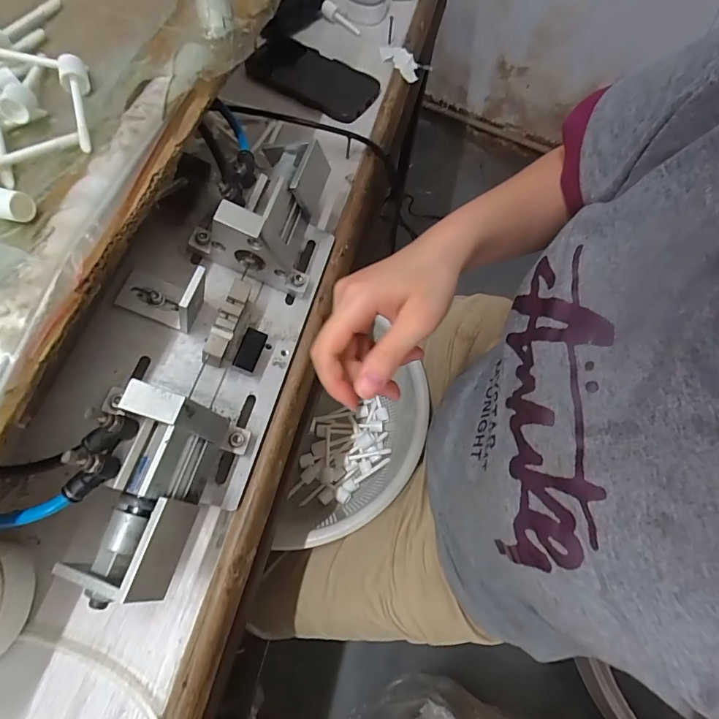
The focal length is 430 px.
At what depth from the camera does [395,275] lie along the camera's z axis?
10.39 inches

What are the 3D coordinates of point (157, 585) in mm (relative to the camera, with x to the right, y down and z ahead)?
(-130, 145, 274)

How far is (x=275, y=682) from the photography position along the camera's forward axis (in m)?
0.864

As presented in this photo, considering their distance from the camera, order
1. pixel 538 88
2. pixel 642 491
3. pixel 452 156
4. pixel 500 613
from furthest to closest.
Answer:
1. pixel 452 156
2. pixel 538 88
3. pixel 500 613
4. pixel 642 491

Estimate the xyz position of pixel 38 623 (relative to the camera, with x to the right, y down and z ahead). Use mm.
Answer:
(-242, 199, 323)

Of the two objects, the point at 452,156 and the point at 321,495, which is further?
the point at 452,156

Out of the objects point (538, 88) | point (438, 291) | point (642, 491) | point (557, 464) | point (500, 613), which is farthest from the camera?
point (538, 88)

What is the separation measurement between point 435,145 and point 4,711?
1604 mm

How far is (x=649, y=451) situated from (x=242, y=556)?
0.290 metres

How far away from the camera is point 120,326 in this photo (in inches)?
13.67

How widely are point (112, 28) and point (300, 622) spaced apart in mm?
630

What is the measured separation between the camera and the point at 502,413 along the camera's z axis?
11.37 inches

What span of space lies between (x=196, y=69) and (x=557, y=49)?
1127 millimetres

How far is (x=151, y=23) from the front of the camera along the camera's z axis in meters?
0.354

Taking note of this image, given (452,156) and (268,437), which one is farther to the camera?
(452,156)

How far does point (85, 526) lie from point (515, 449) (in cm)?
34.6

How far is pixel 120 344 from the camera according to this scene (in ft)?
1.130

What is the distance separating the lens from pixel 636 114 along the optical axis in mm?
278

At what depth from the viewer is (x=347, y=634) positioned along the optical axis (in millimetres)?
516

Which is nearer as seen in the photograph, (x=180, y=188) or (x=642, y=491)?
(x=642, y=491)

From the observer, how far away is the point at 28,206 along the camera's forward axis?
272 millimetres

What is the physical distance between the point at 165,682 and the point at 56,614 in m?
0.099

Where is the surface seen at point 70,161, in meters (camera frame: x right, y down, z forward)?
(-0.205, -0.140, 0.303)
